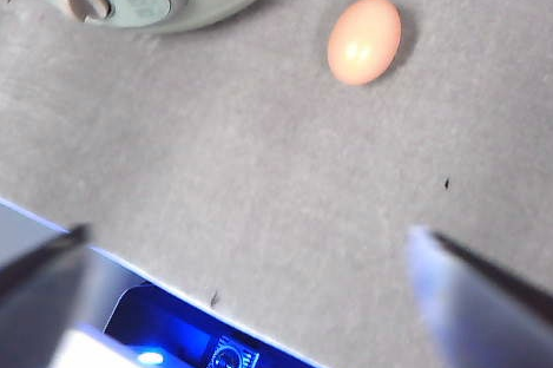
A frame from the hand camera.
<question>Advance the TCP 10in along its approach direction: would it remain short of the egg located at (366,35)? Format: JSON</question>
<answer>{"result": false}</answer>
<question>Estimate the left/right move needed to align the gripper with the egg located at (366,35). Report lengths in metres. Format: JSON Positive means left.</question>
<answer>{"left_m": -0.071}</answer>
